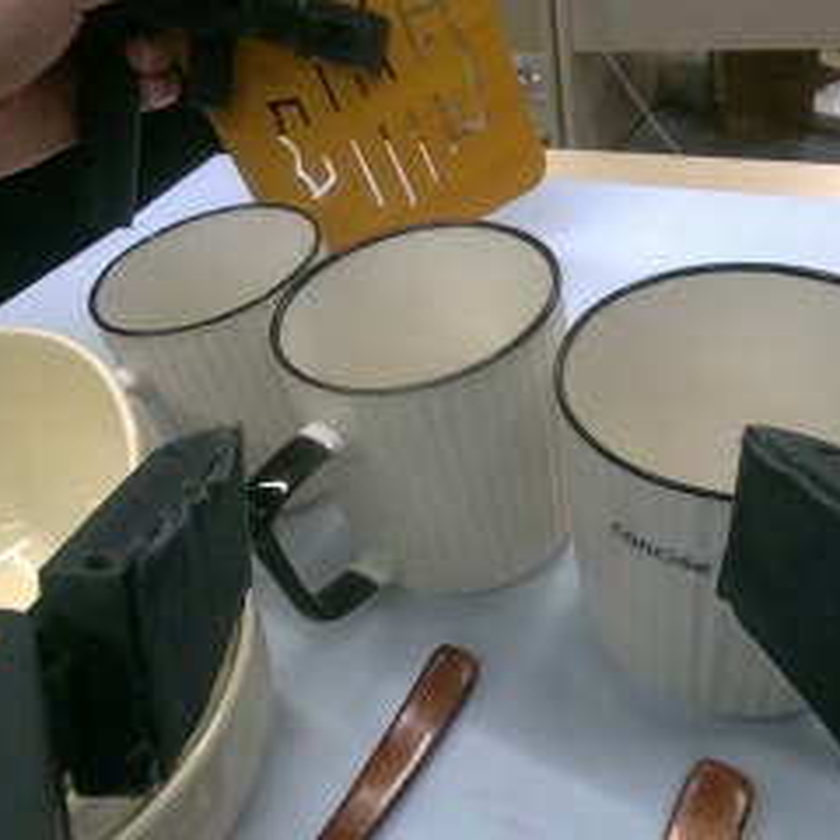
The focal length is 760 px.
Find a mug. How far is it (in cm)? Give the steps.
Pixel: (418, 327)
Edges: (403, 229), (409, 586)
Apparent size = sqrt((409 - 403)**2 + (586 - 229)**2) = 357 px
True size ~ 11.9 cm
Depth = focal length * true size / apparent size = 760 * 11.9 / 357 = 25.3 cm
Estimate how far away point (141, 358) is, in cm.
24.9
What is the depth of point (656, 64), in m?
2.028
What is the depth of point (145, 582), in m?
0.067
